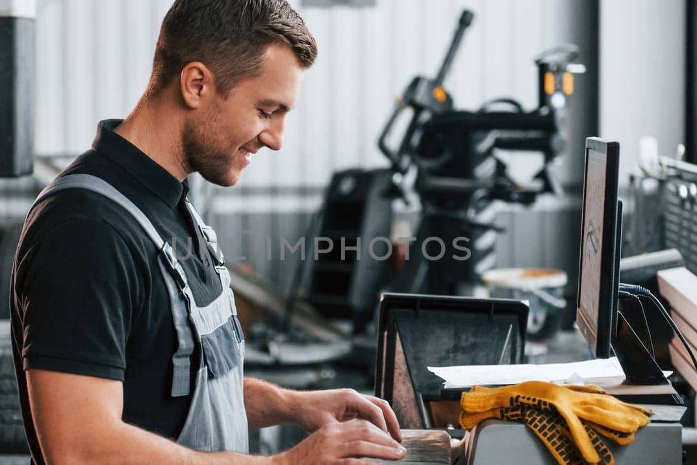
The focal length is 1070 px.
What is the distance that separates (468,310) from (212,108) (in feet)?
2.62

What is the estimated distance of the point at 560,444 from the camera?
4.54ft

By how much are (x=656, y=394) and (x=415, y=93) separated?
302 centimetres

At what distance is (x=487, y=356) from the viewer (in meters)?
2.01

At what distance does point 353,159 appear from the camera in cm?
544

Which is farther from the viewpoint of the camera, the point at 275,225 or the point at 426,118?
the point at 275,225

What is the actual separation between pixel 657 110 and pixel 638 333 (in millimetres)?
3303

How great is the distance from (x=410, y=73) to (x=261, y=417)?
3.86 meters

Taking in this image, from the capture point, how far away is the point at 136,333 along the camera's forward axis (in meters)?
1.33

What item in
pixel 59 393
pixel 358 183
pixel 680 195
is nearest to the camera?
pixel 59 393

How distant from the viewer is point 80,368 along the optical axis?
122 centimetres

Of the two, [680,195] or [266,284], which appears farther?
[266,284]

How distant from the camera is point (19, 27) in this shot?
2.58m

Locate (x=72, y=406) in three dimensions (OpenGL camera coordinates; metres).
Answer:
(-0.32, -0.20, -1.22)

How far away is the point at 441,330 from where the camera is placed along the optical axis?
2.03 metres

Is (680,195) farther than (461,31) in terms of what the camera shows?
No

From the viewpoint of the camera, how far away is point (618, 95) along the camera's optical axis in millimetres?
5045

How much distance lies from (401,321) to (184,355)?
0.73 meters

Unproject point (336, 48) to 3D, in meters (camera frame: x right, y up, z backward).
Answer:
(-0.06, 0.92, -5.37)

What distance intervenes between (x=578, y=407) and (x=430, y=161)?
3.06 metres

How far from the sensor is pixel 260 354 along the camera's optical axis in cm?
463

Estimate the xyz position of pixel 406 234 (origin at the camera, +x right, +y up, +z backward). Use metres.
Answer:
(0.28, -0.01, -5.11)

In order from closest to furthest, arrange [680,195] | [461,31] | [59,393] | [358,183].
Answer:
1. [59,393]
2. [680,195]
3. [461,31]
4. [358,183]
